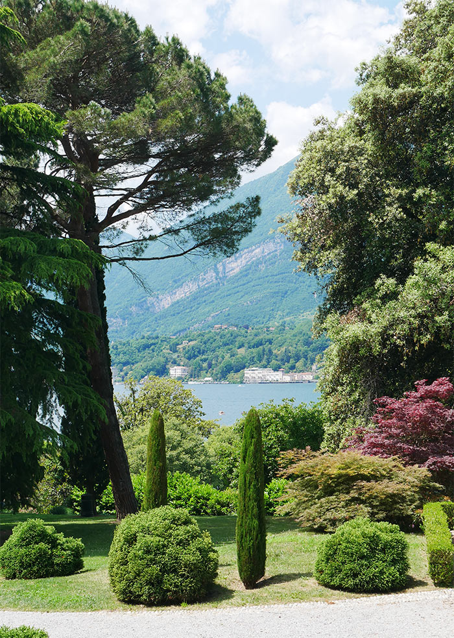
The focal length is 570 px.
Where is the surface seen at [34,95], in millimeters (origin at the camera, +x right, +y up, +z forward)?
(-4422, 5146, 13016)

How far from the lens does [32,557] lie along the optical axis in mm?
8352

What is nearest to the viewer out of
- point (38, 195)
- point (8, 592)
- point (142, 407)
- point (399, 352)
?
point (8, 592)

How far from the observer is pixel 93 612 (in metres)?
6.80

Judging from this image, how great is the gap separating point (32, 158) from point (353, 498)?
11349 millimetres

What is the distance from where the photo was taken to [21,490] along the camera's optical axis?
12719mm

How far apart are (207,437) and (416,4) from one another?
79.9ft

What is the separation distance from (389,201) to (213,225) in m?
4.94

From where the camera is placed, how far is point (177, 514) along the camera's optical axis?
7.76 meters

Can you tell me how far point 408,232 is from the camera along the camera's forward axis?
1550 cm

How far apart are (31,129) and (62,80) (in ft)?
11.2

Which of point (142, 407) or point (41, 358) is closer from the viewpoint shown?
point (41, 358)

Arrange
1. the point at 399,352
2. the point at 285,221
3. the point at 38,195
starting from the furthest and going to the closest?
the point at 285,221 > the point at 399,352 > the point at 38,195

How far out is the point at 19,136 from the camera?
1181 centimetres

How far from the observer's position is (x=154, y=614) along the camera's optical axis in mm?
6730

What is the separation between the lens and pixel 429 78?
14.3 meters

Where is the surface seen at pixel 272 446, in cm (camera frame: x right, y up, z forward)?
(146, -414, 1836)

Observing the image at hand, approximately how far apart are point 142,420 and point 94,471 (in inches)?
487

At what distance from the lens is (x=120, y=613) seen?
6.77 metres

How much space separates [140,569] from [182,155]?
11.2 m

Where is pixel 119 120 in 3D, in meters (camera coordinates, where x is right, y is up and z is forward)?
(-2.56, 4.71, 13.43)

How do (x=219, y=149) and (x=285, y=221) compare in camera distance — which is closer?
(x=219, y=149)

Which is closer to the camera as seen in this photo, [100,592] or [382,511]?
[100,592]
